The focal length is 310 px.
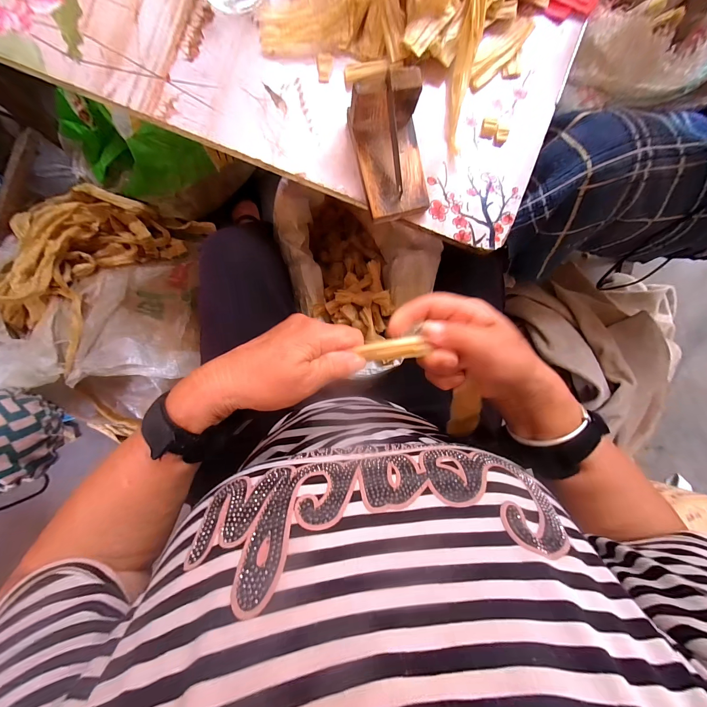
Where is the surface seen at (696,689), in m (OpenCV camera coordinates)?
(0.134, 0.132, 0.120)

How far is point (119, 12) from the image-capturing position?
29.5cm

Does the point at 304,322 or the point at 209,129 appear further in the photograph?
the point at 209,129

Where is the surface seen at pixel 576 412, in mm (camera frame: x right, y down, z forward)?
(190, 50, 261)

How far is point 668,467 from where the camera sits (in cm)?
83.4

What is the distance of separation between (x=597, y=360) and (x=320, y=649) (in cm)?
61.7

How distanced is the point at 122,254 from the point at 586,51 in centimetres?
80.2

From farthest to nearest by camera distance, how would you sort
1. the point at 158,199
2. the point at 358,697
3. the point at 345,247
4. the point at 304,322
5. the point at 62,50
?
1. the point at 158,199
2. the point at 345,247
3. the point at 62,50
4. the point at 304,322
5. the point at 358,697

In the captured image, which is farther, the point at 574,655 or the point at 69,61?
the point at 69,61

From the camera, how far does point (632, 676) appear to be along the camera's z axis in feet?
0.401

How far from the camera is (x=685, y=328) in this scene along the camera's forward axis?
2.779 ft

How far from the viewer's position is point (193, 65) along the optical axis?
11.93 inches

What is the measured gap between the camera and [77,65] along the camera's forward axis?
11.55 inches

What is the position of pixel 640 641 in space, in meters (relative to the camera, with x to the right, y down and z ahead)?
(0.126, 0.126, 0.134)

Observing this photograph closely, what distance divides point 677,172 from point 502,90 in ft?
0.777

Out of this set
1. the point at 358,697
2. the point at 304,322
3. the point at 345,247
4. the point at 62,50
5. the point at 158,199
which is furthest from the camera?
the point at 158,199

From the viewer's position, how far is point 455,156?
325mm

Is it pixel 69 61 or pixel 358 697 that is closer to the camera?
pixel 358 697

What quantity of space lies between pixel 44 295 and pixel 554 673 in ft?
2.667

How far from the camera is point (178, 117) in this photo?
30.5cm

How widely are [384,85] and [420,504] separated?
0.335 meters

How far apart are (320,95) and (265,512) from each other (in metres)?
0.381

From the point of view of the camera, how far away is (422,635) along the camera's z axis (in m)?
0.131
